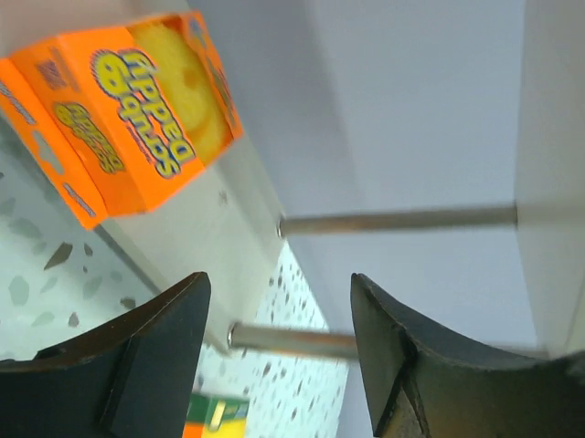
Query: Distance of the point at column 461, row 283 from the lens? Answer in a sentence.
Result: From the viewpoint of this photo, the point at column 461, row 283 is 61.1 cm away.
Query: Need depth of the point at column 112, row 396 from the camera. Answer in a sentence.
Result: The point at column 112, row 396 lies at roughly 7.0 cm from the camera.
Query: The point at column 510, row 199 or the point at column 554, row 98, farther from camera? Answer in a sentence.
Result: In this photo, of the point at column 510, row 199 and the point at column 554, row 98, the more distant one is the point at column 510, row 199.
Query: Along the viewing direction, how far away is the point at column 233, row 207? Answer in a sentence.
Result: Measured from the camera, the point at column 233, row 207 is 37.0 cm away.
Query: what depth is the point at column 133, row 130 at
Answer in a sentence.
Result: The estimated depth of the point at column 133, row 130 from the camera is 20.9 cm.
